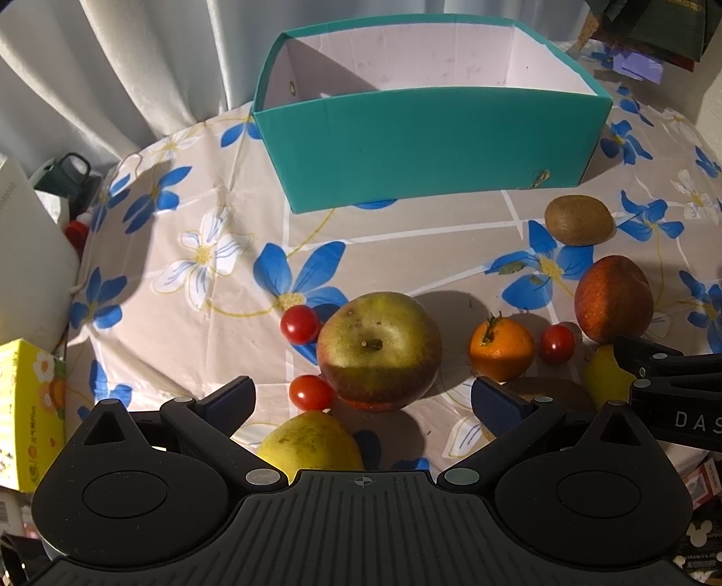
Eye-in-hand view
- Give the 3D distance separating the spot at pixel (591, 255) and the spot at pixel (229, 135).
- 0.426 meters
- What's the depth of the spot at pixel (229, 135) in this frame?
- 0.373 meters
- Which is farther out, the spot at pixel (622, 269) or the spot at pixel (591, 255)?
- the spot at pixel (591, 255)
